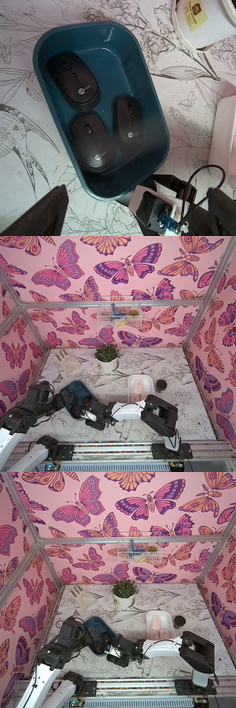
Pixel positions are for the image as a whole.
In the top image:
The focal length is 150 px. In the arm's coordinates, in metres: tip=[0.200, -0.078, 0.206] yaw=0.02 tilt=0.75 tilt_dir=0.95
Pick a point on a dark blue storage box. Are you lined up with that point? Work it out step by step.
Dark blue storage box: pixel (116, 71)
Going straight down, the gripper lands at: (86, 154)
Gap right in the image ~ 0.057 m
Gap up in the image ~ 0.146 m
Image right, in the arm's axes = (cos(yaw), sin(yaw)) = (cos(0.02), sin(0.02)) = (1.000, 0.020)
Image up, in the arm's axes = (-sin(yaw), cos(yaw)) = (-0.020, 1.000)
Move = gap right * image right + gap up * image up = 0.057 * (1.000, 0.020) + 0.146 * (-0.020, 1.000) = (0.054, 0.147) m
Goal = tip + move = (0.200, -0.078) + (0.054, 0.147) = (0.254, 0.069) m
Distance to move = sqrt(0.054**2 + 0.147**2) = 0.157 m
Lined up (within 0.02 m)? 0.157 >= 0.02, so no
